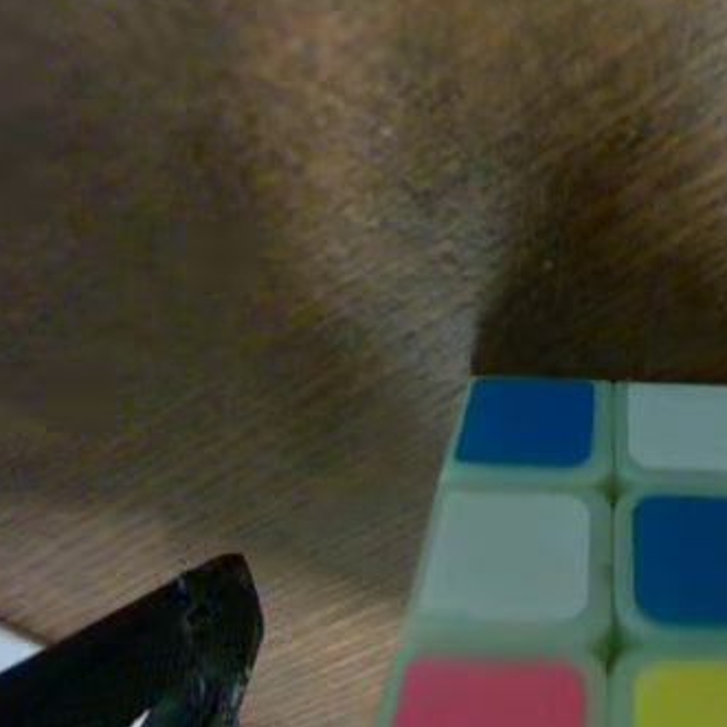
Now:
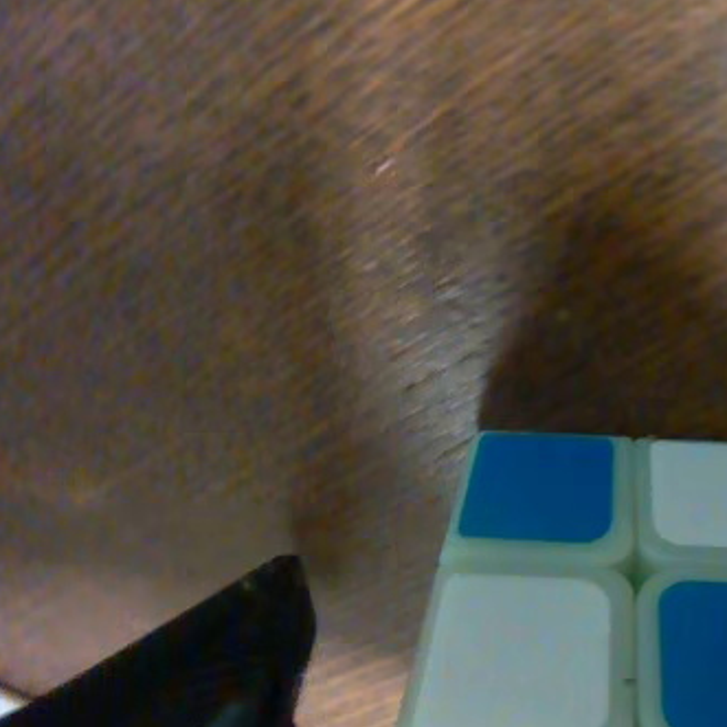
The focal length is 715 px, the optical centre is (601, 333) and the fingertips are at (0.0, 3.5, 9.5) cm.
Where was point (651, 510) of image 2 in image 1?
[627, 440]
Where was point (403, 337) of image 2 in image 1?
[403, 289]
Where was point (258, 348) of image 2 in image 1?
[272, 298]
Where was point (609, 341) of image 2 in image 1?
[588, 290]
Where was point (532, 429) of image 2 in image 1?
[521, 373]
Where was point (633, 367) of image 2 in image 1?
[611, 314]
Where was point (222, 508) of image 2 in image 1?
[233, 454]
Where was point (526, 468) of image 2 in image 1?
[515, 408]
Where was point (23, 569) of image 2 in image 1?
[45, 519]
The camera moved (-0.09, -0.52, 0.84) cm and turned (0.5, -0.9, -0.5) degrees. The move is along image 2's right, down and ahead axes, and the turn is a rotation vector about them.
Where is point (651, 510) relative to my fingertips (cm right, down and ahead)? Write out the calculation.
Same point in image 1: (627, 440)
Lens distortion: small
Corrected for the turn = (627, 440) rotated by (-0.5, 0.9, 0.5) degrees = (637, 447)
Shift in y = 447 - 510 = -63 px
Pixels from centre = 447 - 333 = 114 px
Depth = (focal length · move down - pixels from centre · move ahead) / shift = (715 · (-0.52) - 114 · 0.84) / (-63) = (-371.8 - 95.76) / (-63) = -467.56 / (-63) = 7.4 cm
Right of the camera = (x - centre x) · depth / focal length = (651 - 601) · 7.4 / 715 = 0.5 cm
Down from the camera = (y - centre y) · depth / focal length = (510 - 333) · 7.4 / 715 = 1.8 cm
From the fingertips = (right, down, depth) - fingertips = (0.5, 1.8, 7.4) - (0.0, 3.5, 9.5) = (0.5, -1.7, -2.1) cm
Would closing now pinch that exact spot? no
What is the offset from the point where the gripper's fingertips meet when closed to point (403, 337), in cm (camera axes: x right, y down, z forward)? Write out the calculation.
Same point in image 1: (403, 289)
Lens distortion: small
Corrected for the turn = (403, 289) rotated by (-0.5, 0.9, 0.5) degrees = (415, 294)
Shift in y = 294 - 337 = -43 px
Pixels from centre = 294 - 333 = -39 px
Depth = (focal length · move down - pixels from centre · move ahead) / shift = (715 · (-0.52) - (-39) · 0.84) / (-43) = (-371.8 - (-32.76)) / (-43) = -339.04 / (-43) = 7.9 cm
Right of the camera = (x - centre x) · depth / focal length = (403 - 601) · 7.9 / 715 = -2.2 cm
Down from the camera = (y - centre y) · depth / focal length = (337 - 333) · 7.9 / 715 = 0.0 cm
From the fingertips = (right, down, depth) - fingertips = (-2.2, 0.0, 7.9) - (0.0, 3.5, 9.5) = (-2.2, -3.5, -1.6) cm
Would closing now pinch that exact spot? no
